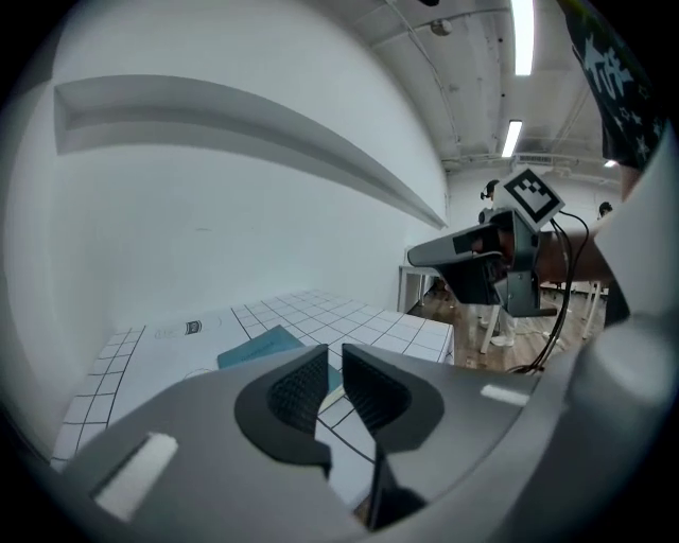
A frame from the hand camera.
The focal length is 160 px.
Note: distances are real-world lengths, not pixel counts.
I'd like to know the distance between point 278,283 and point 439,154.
Best guess: 4217 mm.

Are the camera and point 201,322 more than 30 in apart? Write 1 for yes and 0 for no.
0

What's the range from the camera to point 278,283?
627 mm or so.

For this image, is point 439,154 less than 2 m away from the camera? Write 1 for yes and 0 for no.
0

